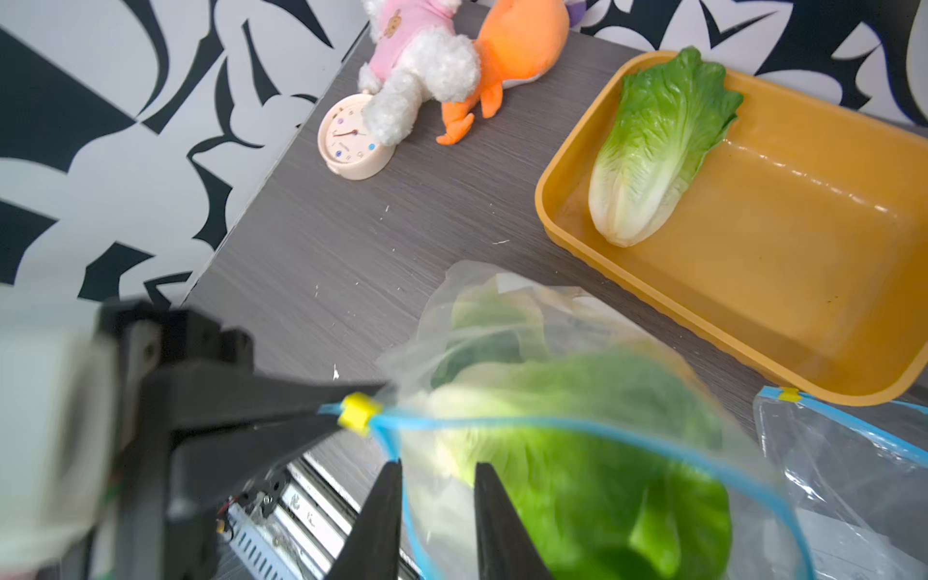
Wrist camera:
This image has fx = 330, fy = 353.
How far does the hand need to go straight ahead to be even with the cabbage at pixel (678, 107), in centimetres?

29.6

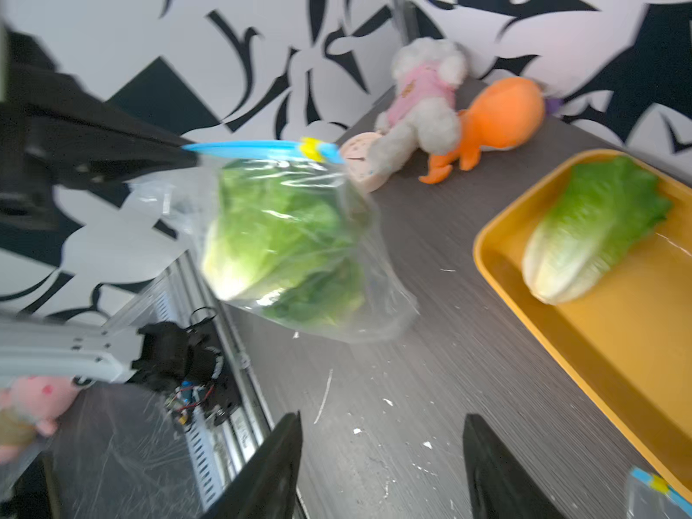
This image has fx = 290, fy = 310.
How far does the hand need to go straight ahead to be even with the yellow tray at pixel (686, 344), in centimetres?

20.3

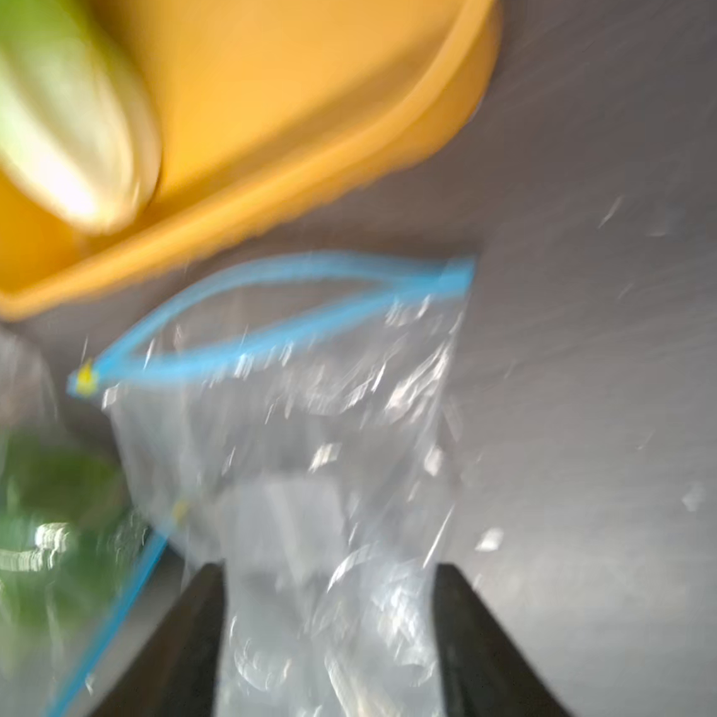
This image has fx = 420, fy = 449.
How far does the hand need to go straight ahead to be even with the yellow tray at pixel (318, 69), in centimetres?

18.8

